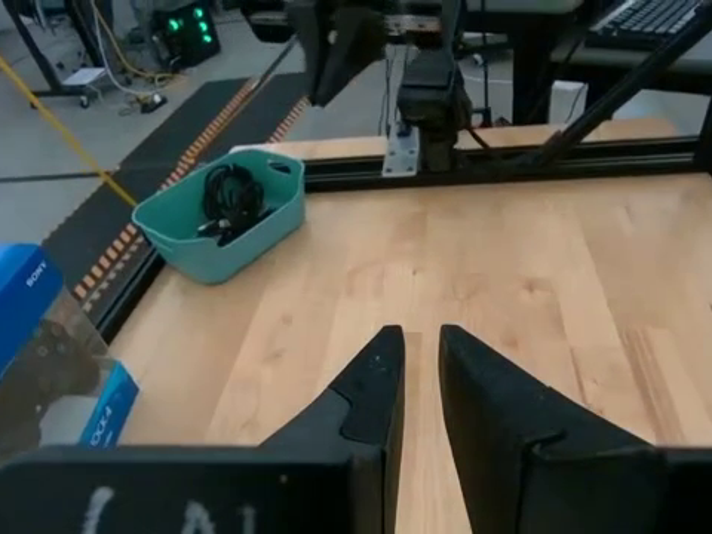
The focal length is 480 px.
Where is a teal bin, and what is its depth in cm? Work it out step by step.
Location: (168, 214)
Opposite edges: (163, 256), (296, 158)
Size in pixels = √((296 − 163)² + (256 − 158)²) = 165 px
Actual size ≈ 21.4 cm
Distance = focal length × actual size / size in pixels = 480 × 21.4 / 165 = 62.3 cm
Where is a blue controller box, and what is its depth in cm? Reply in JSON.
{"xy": [12, 384], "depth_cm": 32.6}
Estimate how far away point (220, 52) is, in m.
4.573
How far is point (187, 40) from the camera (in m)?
4.290
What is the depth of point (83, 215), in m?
2.511
